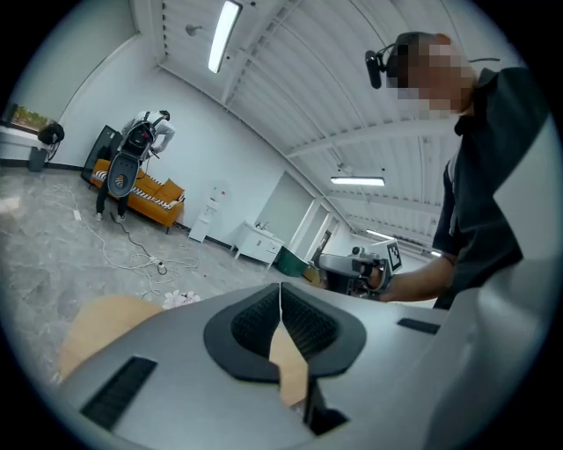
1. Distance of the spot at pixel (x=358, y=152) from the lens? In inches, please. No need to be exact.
Looks like 81 inches.
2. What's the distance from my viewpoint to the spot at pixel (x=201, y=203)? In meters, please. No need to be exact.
About 2.54 meters from the camera.
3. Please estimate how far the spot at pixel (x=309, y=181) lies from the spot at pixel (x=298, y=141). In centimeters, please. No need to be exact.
Around 152 centimeters, point to point.
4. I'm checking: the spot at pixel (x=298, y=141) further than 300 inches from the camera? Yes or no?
no
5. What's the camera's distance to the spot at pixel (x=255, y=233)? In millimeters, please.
Approximately 2859 millimeters.
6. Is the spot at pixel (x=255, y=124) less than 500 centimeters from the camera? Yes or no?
yes
